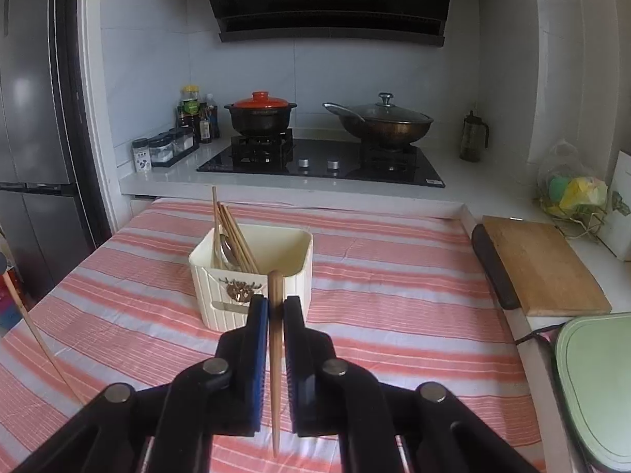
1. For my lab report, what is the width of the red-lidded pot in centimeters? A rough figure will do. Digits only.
20
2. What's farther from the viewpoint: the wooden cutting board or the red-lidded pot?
red-lidded pot
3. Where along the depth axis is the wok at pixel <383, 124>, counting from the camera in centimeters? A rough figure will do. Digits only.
85
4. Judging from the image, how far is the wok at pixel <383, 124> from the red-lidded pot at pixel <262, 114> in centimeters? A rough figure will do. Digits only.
38
